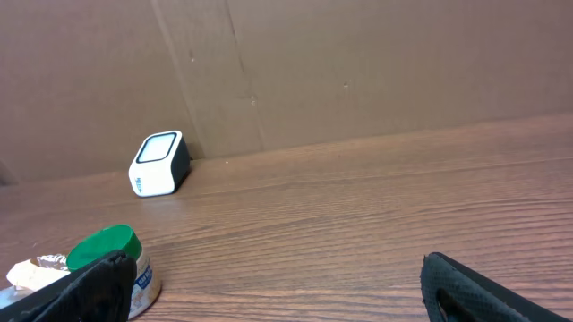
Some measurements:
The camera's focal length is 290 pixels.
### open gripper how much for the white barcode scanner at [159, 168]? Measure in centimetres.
12 centimetres

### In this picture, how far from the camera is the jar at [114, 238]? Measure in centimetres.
31 centimetres

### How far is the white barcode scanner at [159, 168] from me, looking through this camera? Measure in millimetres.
543 millimetres

